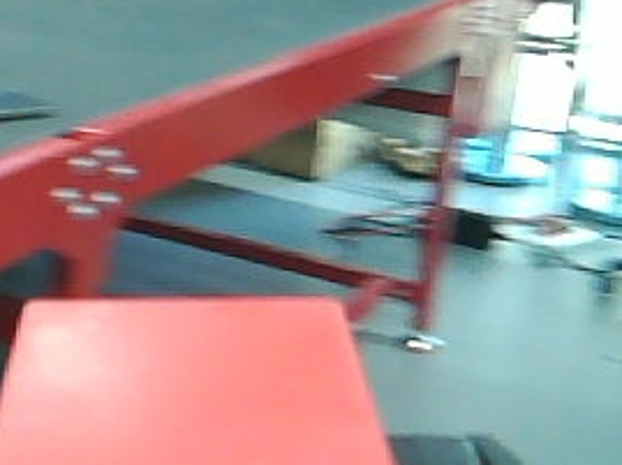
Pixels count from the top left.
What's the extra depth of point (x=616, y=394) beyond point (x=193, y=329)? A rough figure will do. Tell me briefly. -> Roughly 3.69 m.
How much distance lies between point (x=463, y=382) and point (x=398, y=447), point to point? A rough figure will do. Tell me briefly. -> Around 3.66 m.
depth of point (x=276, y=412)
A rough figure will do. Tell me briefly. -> Approximately 0.11 m.
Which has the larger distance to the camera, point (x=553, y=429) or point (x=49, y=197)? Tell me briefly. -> Point (x=553, y=429), by depth.
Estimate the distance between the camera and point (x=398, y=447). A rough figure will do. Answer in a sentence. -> Its depth is about 0.12 m.
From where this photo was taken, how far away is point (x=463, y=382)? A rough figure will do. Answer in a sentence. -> It's roughly 3.72 m from the lens.
